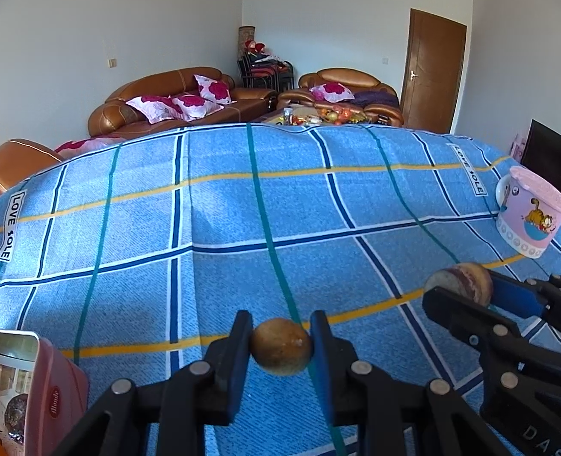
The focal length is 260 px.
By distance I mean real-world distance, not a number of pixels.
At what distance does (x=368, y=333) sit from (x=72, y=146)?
1532 mm

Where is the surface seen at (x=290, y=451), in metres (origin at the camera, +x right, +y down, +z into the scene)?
(0.005, 0.107, 0.091)

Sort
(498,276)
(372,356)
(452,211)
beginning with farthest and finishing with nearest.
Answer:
(452,211) > (372,356) > (498,276)

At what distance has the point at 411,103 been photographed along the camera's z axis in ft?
10.844

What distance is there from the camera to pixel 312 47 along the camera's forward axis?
3261mm

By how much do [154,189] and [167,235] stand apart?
6.2 centimetres

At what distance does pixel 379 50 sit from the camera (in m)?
3.000

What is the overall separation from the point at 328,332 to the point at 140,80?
2761mm

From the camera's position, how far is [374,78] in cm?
304.0

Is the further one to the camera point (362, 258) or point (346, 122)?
point (346, 122)

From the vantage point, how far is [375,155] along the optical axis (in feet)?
0.954

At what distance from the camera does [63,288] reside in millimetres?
163

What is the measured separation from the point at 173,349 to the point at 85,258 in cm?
13.4

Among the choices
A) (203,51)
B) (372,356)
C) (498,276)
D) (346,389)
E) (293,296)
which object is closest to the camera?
(346,389)

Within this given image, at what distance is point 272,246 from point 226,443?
14.8 centimetres

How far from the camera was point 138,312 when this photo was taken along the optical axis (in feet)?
0.506

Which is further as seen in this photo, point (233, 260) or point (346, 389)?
point (233, 260)

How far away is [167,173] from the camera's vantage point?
246 millimetres

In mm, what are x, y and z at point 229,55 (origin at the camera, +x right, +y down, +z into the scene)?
(-761, -2629, 3291)

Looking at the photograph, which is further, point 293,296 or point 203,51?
point 203,51

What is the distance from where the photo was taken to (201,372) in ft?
0.236

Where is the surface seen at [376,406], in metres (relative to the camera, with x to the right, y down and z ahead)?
(0.027, 0.049, 0.056)

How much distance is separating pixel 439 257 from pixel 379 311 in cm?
9.1
